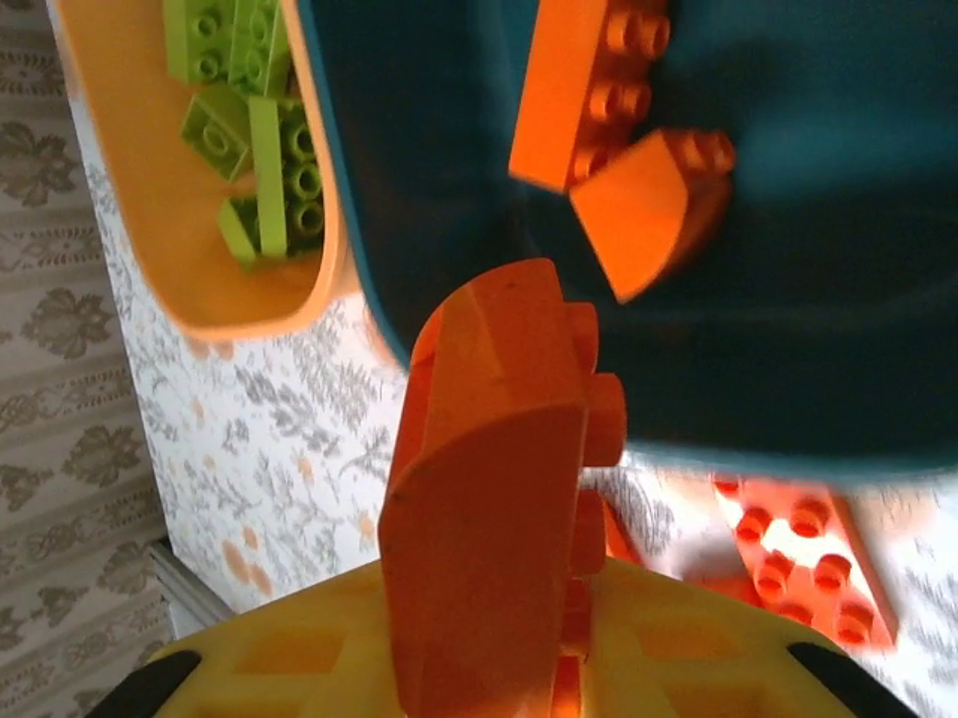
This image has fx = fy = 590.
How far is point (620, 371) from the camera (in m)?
0.162
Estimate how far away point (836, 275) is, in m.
0.145
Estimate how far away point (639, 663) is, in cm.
6.0
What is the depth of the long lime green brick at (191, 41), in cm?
25.4
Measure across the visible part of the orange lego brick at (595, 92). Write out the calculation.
Actual size ≈ 3.4 cm
Opposite edges: (526, 79), (649, 103)
Size in pixels = √((649 - 526)² + (103 - 79)²) = 125 px
